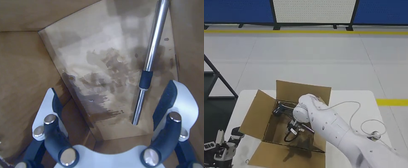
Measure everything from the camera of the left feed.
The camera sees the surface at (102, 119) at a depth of 0.266 m.
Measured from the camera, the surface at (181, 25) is 0.128 m away.
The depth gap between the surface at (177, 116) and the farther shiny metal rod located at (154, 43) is 0.085 m.
